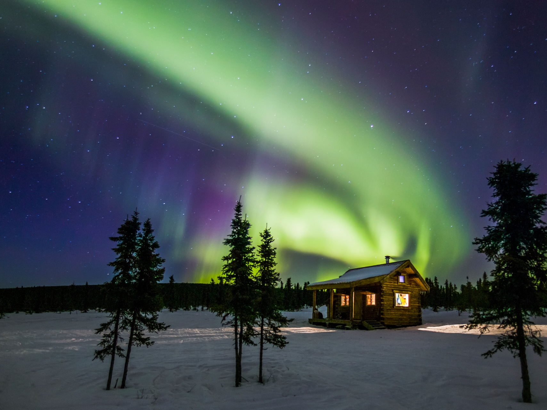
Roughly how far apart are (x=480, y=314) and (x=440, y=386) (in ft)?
10.8

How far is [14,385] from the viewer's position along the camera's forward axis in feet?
41.7

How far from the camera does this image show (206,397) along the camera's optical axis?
10.9 m

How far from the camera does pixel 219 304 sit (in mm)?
13284

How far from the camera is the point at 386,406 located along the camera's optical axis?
919 centimetres

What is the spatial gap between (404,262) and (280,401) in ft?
88.6

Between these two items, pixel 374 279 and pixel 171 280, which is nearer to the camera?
pixel 374 279

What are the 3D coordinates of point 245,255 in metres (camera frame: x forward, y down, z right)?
(13.35, 2.17, -1.16)

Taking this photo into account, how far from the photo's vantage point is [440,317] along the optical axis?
42.4 metres

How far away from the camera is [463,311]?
4840 cm

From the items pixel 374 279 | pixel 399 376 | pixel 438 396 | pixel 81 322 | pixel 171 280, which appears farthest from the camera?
pixel 171 280

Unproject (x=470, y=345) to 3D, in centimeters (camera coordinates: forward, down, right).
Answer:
(1987, 908, 1269)

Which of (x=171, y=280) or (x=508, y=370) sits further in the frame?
(x=171, y=280)

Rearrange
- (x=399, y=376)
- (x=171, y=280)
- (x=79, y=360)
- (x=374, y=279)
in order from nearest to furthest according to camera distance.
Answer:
1. (x=399, y=376)
2. (x=79, y=360)
3. (x=374, y=279)
4. (x=171, y=280)

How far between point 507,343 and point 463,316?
38166 millimetres

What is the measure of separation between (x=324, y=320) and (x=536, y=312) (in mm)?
28068

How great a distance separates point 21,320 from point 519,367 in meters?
57.3

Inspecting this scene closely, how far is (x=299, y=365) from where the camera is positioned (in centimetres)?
1477

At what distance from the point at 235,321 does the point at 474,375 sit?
9817 mm

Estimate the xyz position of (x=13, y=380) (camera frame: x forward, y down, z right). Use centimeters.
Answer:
(1344, 737, -1089)

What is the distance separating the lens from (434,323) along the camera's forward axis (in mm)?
35590

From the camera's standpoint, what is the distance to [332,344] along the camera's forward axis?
70.5 feet

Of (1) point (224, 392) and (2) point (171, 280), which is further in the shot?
(2) point (171, 280)
